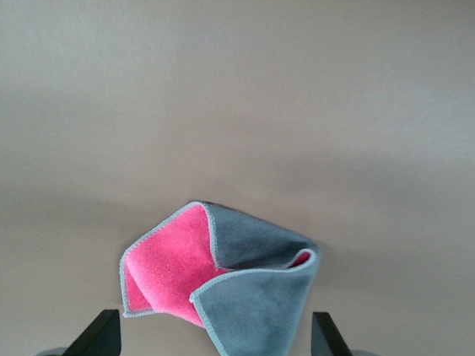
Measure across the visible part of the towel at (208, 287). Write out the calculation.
Physical span ≈ 17.9 cm
Opposite edges: (123, 255), (298, 322)
Apparent span = √((298 - 123)² + (322 - 255)²) = 187 px
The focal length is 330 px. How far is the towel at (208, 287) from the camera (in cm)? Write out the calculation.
Distance = focal length · physical span / apparent span = 330 · 17.9 / 187 = 31.6 cm
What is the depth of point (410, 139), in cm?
28.6
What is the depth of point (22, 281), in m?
0.32
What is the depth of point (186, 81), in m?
0.27
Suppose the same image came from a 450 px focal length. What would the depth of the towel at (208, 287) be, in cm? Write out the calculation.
Distance = focal length · physical span / apparent span = 450 · 17.9 / 187 = 43.1 cm
